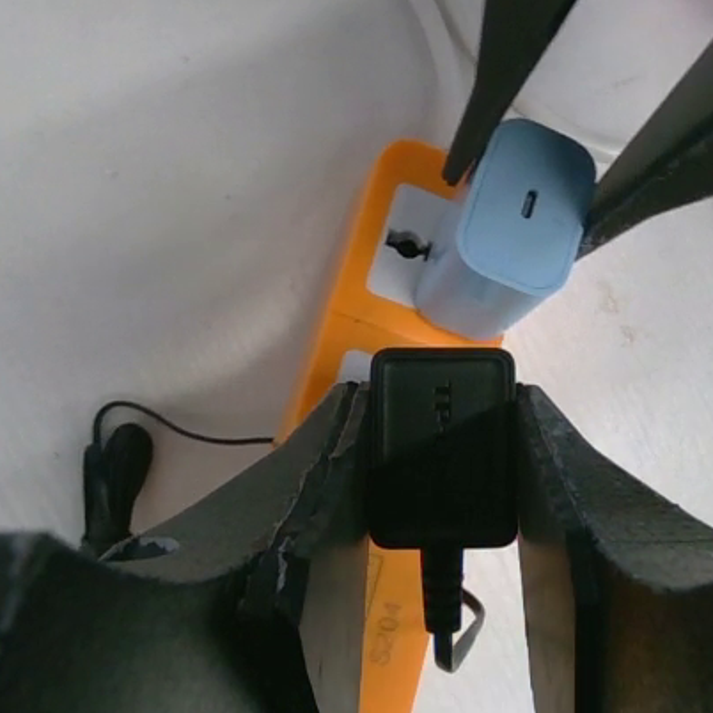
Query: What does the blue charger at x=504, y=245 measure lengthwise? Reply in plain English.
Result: Around 5.5 cm long.
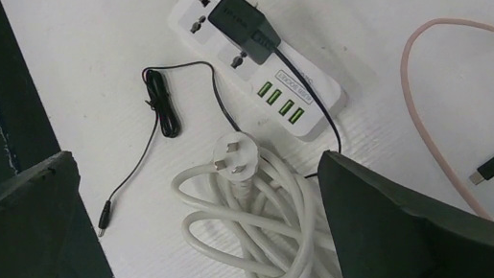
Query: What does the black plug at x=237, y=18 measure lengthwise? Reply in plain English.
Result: Around 5.0 cm long.
